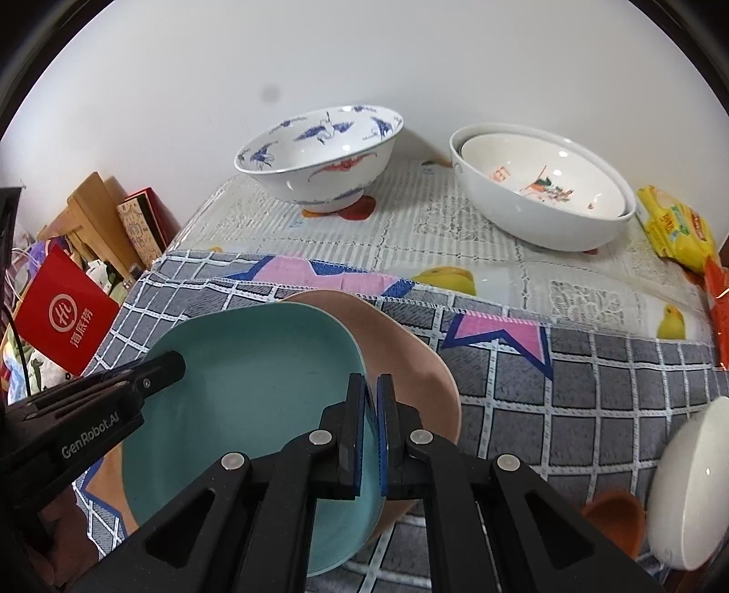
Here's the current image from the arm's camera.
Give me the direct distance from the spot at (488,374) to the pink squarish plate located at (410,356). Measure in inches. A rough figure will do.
Roughly 2 inches in a straight line.
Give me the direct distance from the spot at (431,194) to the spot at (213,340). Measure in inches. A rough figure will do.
Roughly 10 inches in a straight line.
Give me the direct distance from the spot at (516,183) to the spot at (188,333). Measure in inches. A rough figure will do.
Roughly 14 inches in a straight line.
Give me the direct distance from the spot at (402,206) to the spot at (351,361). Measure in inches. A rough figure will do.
Roughly 8 inches in a straight line.
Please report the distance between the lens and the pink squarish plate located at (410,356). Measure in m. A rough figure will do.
About 0.15 meters.
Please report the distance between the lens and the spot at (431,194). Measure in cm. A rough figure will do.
Estimated at 29 centimeters.
